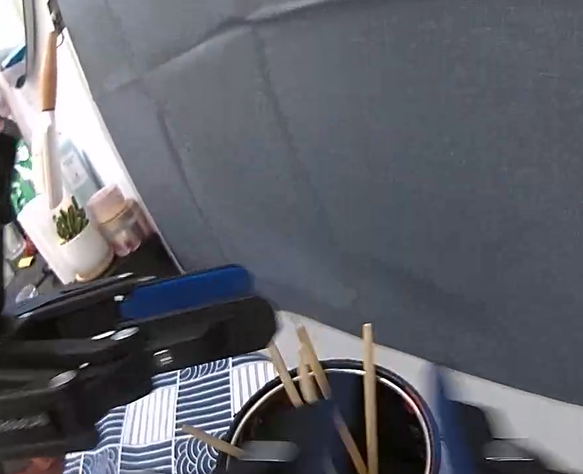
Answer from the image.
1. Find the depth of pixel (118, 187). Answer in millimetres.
About 616 mm.
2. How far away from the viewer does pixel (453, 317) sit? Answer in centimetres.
Close to 28.2 cm.
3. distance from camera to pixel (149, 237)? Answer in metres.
It's roughly 0.629 m from the lens.
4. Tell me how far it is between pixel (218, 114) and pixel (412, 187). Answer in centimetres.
Best guess: 17.5 cm.
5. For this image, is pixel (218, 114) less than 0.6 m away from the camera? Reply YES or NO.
YES.
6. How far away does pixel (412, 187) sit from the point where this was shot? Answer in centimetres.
Roughly 23.5 cm.
